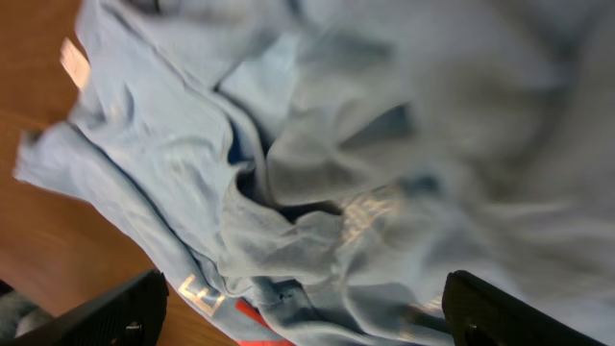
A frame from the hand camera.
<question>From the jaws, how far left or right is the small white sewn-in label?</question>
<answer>6.2 inches to the left.</answer>
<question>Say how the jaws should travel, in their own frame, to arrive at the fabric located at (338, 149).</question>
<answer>0.6 inches to the right, then 0.8 inches up, then 2.5 inches forward.</answer>
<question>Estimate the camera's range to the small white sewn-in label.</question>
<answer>Approximately 8.3 inches.</answer>
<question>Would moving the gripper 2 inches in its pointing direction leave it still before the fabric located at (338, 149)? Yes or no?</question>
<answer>Yes.</answer>
